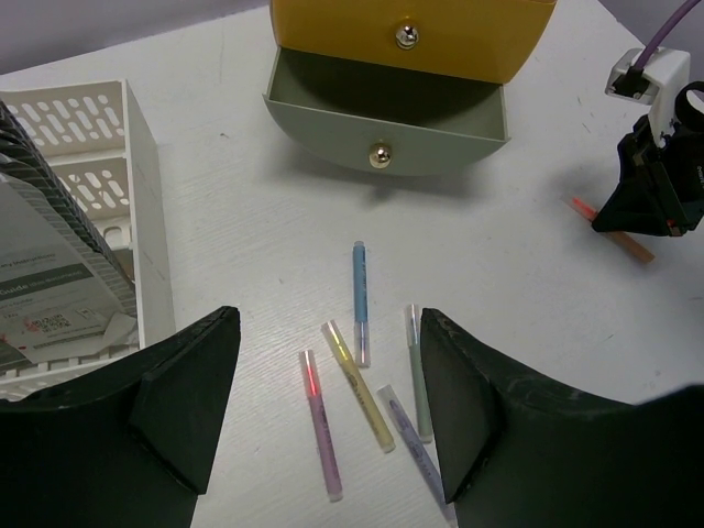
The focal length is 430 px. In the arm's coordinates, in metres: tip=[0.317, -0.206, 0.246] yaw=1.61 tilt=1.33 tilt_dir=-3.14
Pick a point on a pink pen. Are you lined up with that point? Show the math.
Pink pen: pixel (333, 484)
Where the gripper would land, going straight down: (301, 407)
Error right in the picture ≈ 0.028 m
Error up in the picture ≈ -0.058 m
Picture right, in the arm's axes = (cos(yaw), sin(yaw)) = (cos(1.61), sin(1.61)) = (-0.039, 0.999)
Picture up, in the arm's axes = (-sin(yaw), cos(yaw)) = (-0.999, -0.039)
Move = error right × picture right + error up × picture up = 0.028 × (-0.039, 0.999) + (-0.058) × (-0.999, -0.039) = (0.057, 0.030) m
Target = tip + move = (0.317, -0.206) + (0.057, 0.030) = (0.374, -0.176) m
Length of the move = √(0.057² + 0.030²) = 0.064 m
Lined up (within 0.02 m)? 0.064 ≥ 0.02, so no
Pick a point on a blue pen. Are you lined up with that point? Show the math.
Blue pen: pixel (363, 360)
Where the gripper would land, going straight down: (301, 407)
Error right in the picture ≈ 0.053 m
Error up in the picture ≈ 0.040 m
Picture right, in the arm's axes = (cos(yaw), sin(yaw)) = (cos(1.61), sin(1.61)) = (-0.039, 0.999)
Picture up, in the arm's axes = (-sin(yaw), cos(yaw)) = (-0.999, -0.039)
Move = error right × picture right + error up × picture up = 0.053 × (-0.039, 0.999) + 0.040 × (-0.999, -0.039) = (-0.042, 0.051) m
Target = tip + move = (0.317, -0.206) + (-0.042, 0.051) = (0.275, -0.155) m
Length of the move = √((-0.042)² + 0.051²) = 0.066 m
Lined up (within 0.02 m)? 0.066 ≥ 0.02, so no
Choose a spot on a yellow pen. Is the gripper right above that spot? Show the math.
Yellow pen: pixel (331, 332)
Where the gripper would land, going straight down: (301, 407)
Error right in the picture ≈ 0.023 m
Error up in the picture ≈ 0.063 m
Picture right, in the arm's axes = (cos(yaw), sin(yaw)) = (cos(1.61), sin(1.61)) = (-0.039, 0.999)
Picture up, in the arm's axes = (-sin(yaw), cos(yaw)) = (-0.999, -0.039)
Move = error right × picture right + error up × picture up = 0.023 × (-0.039, 0.999) + 0.063 × (-0.999, -0.039) = (-0.064, 0.021) m
Target = tip + move = (0.317, -0.206) + (-0.064, 0.021) = (0.253, -0.185) m
Length of the move = √((-0.064)² + 0.021²) = 0.067 m
Lined up (within 0.02 m)? 0.067 ≥ 0.02, so no
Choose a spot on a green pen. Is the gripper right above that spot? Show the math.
Green pen: pixel (411, 310)
Where the gripper would land, going straight down: (301, 407)
Error right in the picture ≈ 0.098 m
Error up in the picture ≈ 0.087 m
Picture right, in the arm's axes = (cos(yaw), sin(yaw)) = (cos(1.61), sin(1.61)) = (-0.039, 0.999)
Picture up, in the arm's axes = (-sin(yaw), cos(yaw)) = (-0.999, -0.039)
Move = error right × picture right + error up × picture up = 0.098 × (-0.039, 0.999) + 0.087 × (-0.999, -0.039) = (-0.091, 0.095) m
Target = tip + move = (0.317, -0.206) + (-0.091, 0.095) = (0.226, -0.111) m
Length of the move = √((-0.091)² + 0.095²) = 0.132 m
Lined up (within 0.02 m)? 0.132 ≥ 0.02, so no
